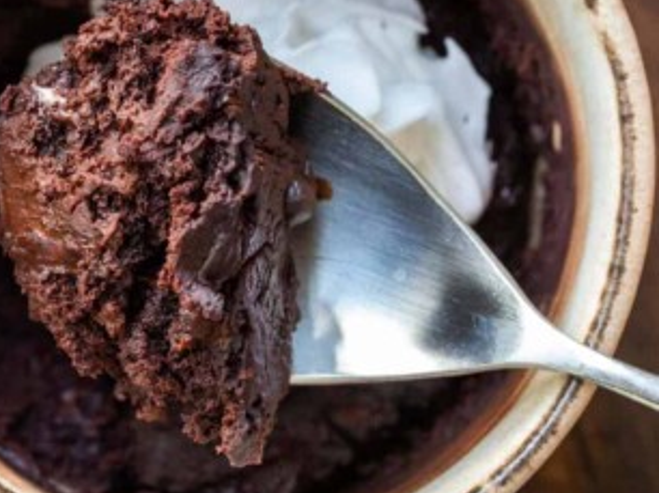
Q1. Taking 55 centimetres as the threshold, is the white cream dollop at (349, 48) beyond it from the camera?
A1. nope

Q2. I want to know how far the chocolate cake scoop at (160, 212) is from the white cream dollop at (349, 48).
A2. They're about 4.4 centimetres apart.

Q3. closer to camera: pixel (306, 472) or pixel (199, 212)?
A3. Pretty sure it's pixel (199, 212).

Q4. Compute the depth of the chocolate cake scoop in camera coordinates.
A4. Somewhere near 23.9 centimetres.

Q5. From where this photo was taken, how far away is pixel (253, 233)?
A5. 24.0 centimetres from the camera.

